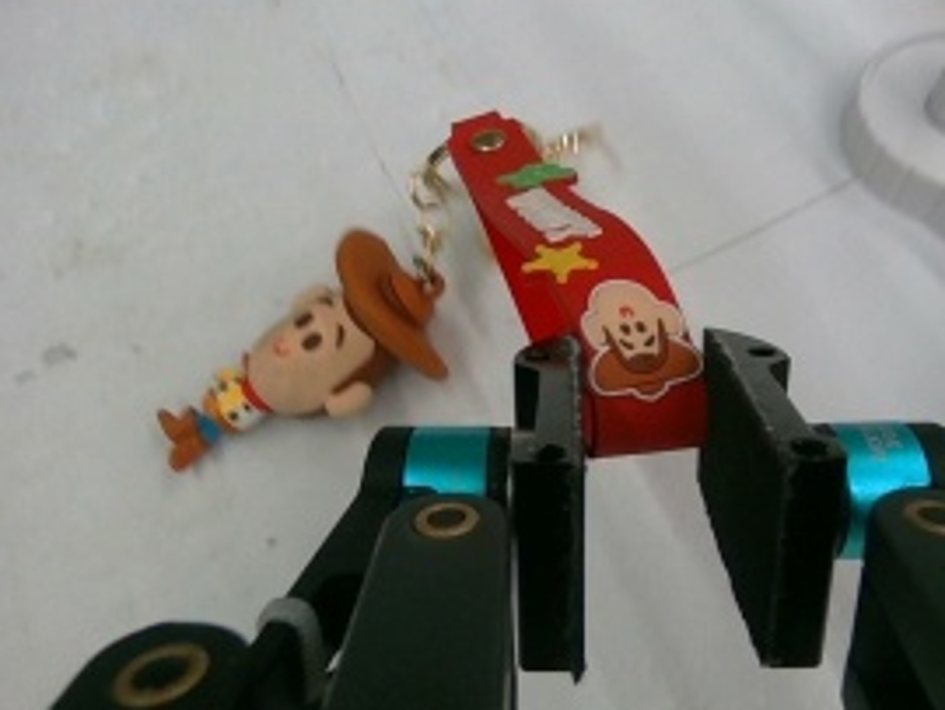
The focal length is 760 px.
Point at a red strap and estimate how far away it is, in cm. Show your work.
Location: (579, 267)
Endpoints: (518, 314), (650, 248)
Size in pixels = sqrt((650 - 518)^2 + (314 - 248)^2) = 148 px
Real size: about 2.8 cm
Distance from the camera = focal length * real size / size in pixels = 760 * 2.8 / 148 = 14.4 cm
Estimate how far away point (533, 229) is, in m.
0.155
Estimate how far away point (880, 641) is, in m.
0.070
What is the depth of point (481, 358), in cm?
19.0
